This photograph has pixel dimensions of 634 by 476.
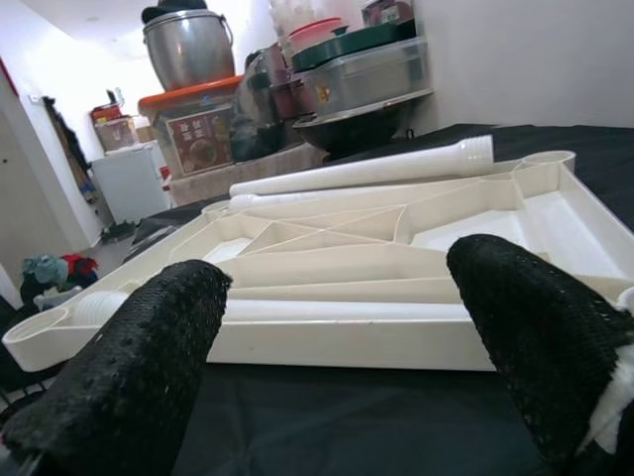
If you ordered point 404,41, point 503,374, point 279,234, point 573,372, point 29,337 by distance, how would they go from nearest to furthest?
1. point 573,372
2. point 503,374
3. point 29,337
4. point 279,234
5. point 404,41

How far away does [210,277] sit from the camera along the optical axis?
0.305ft

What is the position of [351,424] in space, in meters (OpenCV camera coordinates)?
(0.014, 0.105, 0.227)

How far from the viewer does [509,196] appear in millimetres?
440

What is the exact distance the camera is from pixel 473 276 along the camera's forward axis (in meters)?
0.093

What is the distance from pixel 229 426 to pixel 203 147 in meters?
1.248

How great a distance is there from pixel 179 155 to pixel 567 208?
1.231 meters

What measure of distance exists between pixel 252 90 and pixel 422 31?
1.949 feet

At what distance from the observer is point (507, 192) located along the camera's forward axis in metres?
0.442

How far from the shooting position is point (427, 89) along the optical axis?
1.110 meters

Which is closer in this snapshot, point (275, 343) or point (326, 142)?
point (275, 343)

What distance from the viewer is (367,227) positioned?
43.5 centimetres

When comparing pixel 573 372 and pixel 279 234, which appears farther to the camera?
pixel 279 234

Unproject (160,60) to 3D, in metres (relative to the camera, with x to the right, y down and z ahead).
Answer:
(-0.555, -0.589, 1.344)

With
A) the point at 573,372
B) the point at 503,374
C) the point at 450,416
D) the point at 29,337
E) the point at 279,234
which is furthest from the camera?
the point at 279,234

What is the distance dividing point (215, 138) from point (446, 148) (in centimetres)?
103.9

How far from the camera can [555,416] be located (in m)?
0.068

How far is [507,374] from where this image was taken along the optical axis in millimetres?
82

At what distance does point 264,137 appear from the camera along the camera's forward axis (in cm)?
140.9

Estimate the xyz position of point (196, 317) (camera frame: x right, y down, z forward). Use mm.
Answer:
(-26, 16, 82)

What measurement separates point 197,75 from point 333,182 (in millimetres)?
1008

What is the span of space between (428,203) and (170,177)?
1.151 metres

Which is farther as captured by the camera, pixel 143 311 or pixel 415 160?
pixel 415 160
